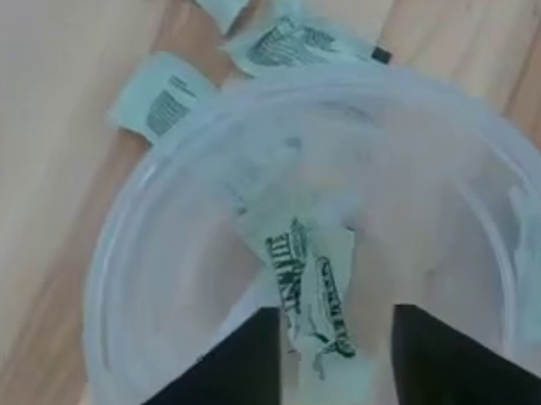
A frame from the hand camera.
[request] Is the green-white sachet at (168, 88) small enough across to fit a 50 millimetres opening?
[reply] Yes
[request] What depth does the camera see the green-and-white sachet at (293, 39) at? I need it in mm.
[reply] 200 millimetres from the camera.
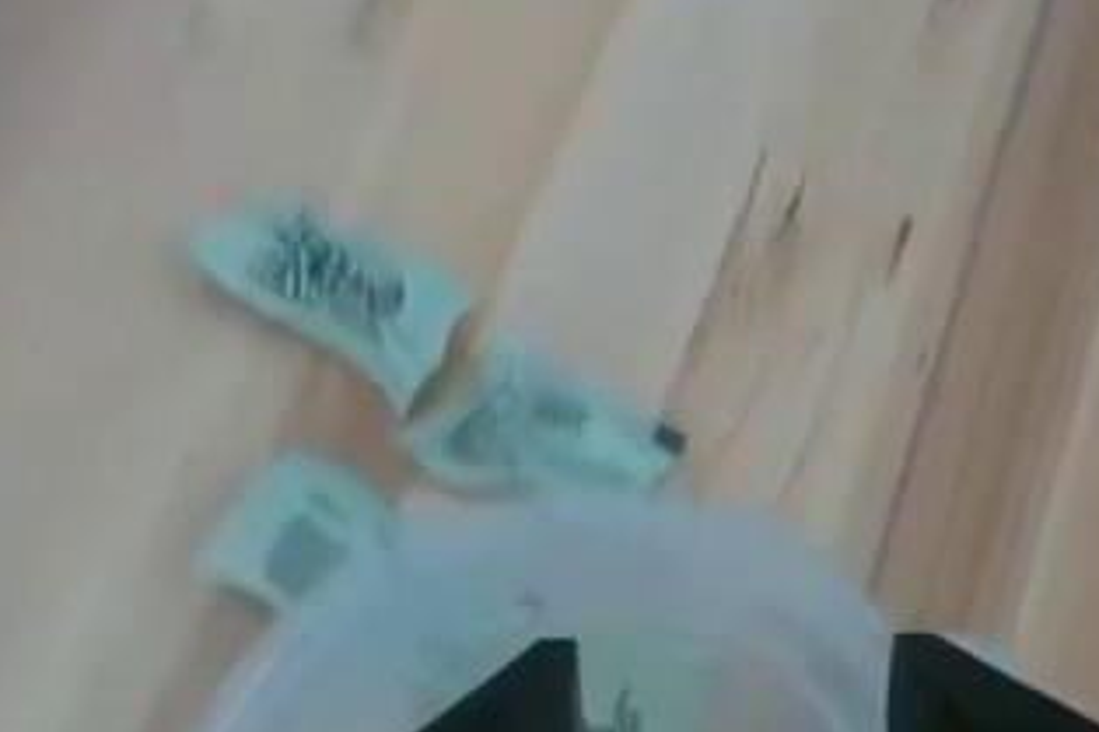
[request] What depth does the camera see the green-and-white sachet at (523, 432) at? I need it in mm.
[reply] 237 millimetres from the camera.
